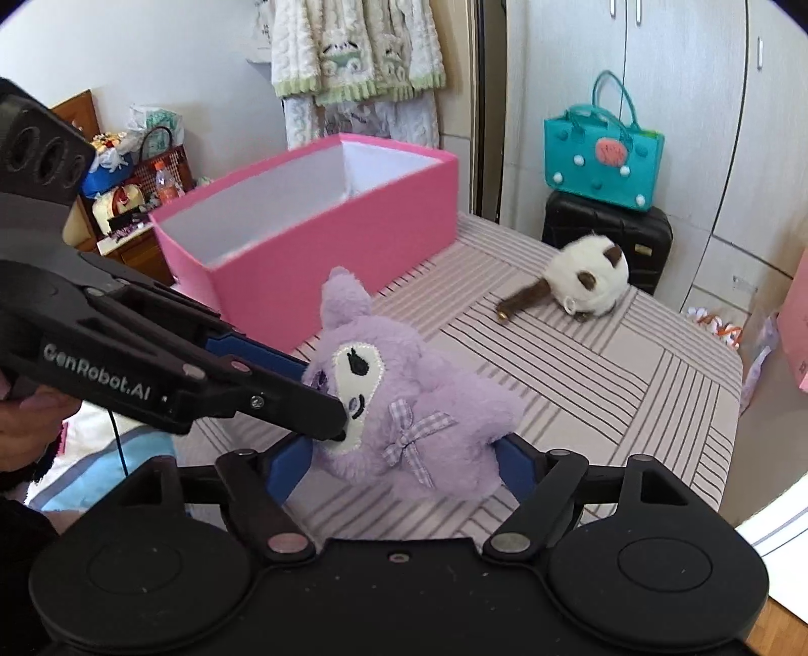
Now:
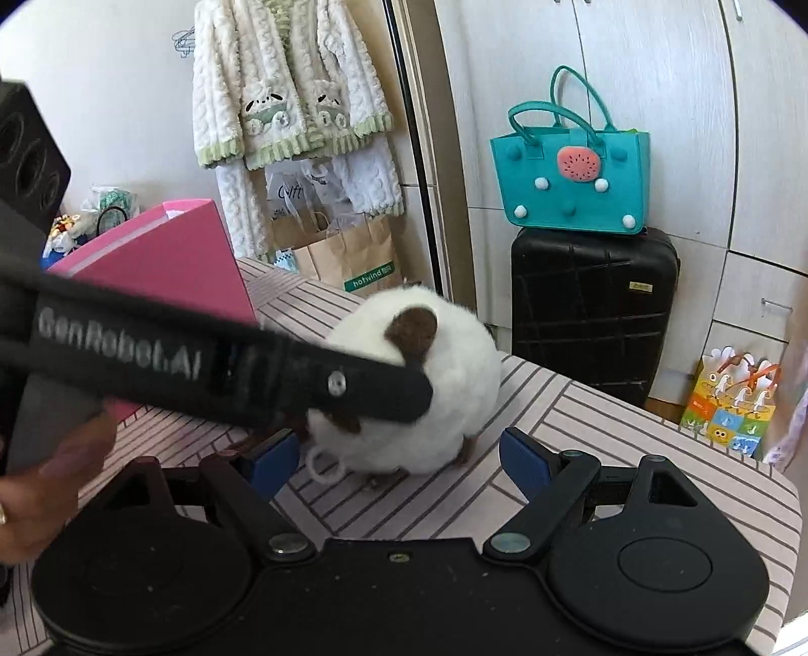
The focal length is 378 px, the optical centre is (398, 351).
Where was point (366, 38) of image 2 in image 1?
[432, 3]
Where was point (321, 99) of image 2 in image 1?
[388, 51]
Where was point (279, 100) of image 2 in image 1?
[355, 48]
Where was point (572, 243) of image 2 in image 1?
[595, 209]
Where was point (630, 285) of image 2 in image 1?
[635, 247]
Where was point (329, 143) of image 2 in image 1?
[390, 91]
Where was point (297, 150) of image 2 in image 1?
[366, 94]
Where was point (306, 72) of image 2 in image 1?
[378, 26]
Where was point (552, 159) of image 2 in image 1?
[591, 145]
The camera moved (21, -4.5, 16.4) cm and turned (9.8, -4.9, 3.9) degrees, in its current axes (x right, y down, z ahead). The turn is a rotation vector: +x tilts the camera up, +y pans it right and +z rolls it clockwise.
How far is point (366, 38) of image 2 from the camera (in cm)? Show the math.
Match in image 1: (432, 3)
Lens distortion: too large to triangulate
Depth ≈ 87.1 cm
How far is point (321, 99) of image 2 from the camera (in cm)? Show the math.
Match in image 1: (388, 51)
Lens distortion: too large to triangulate
Depth ≈ 87.2 cm
